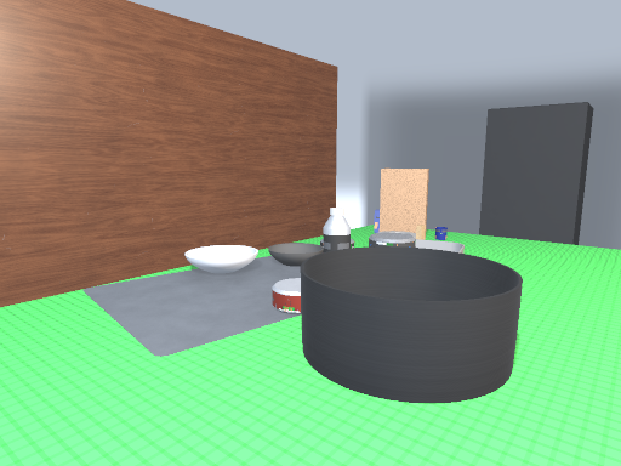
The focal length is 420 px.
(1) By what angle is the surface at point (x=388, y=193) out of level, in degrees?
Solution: 90 degrees
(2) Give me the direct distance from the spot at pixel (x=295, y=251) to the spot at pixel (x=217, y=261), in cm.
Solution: 24 centimeters
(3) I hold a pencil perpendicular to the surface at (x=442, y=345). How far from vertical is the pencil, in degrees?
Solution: 89 degrees
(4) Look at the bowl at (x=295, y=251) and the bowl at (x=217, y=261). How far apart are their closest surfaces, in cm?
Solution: 3 centimeters
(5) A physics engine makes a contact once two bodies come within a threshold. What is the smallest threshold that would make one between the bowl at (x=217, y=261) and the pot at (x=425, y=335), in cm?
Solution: 28 centimeters
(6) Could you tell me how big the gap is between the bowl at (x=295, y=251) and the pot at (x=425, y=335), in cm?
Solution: 27 centimeters
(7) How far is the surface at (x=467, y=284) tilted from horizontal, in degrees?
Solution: 89 degrees
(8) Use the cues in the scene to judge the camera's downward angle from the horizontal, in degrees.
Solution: 10 degrees
